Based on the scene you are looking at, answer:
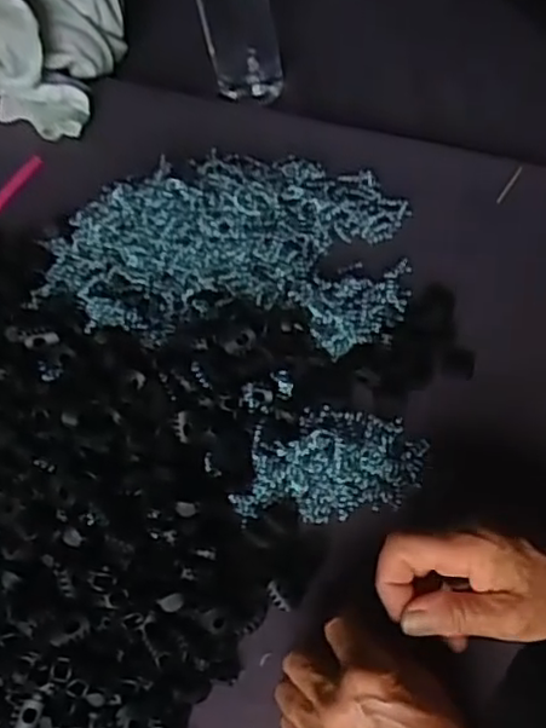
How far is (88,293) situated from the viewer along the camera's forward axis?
58.7cm

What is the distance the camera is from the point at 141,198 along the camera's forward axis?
633 millimetres

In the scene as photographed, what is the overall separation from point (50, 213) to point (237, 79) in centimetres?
22.4

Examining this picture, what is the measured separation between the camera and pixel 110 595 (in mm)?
411

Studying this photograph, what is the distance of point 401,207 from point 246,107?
19.7 cm

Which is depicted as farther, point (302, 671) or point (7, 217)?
point (7, 217)

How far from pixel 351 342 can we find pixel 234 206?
0.15m

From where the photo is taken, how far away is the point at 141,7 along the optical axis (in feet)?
3.58

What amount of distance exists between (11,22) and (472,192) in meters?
0.38

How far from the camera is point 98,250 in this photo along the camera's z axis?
613 mm

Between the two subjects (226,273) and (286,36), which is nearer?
(226,273)

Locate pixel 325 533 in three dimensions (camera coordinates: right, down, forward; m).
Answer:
(0.031, 0.102, 0.450)

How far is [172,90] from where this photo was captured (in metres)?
0.78

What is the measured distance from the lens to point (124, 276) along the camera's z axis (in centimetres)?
59.9

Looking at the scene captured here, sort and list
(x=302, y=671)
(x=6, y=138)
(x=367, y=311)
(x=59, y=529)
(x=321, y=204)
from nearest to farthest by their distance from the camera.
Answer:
(x=302, y=671)
(x=59, y=529)
(x=367, y=311)
(x=321, y=204)
(x=6, y=138)

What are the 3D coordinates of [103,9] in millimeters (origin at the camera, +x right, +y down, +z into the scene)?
(-138, -297, 797)

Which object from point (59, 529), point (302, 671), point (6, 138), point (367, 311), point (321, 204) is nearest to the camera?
point (302, 671)

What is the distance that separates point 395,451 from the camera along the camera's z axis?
0.48 meters

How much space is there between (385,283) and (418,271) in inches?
1.10

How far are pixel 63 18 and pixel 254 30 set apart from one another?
159 mm

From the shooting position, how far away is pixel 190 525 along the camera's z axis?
45.1 cm

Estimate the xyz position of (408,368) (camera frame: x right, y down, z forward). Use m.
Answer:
(0.093, 0.005, 0.520)

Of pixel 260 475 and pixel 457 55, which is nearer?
pixel 260 475
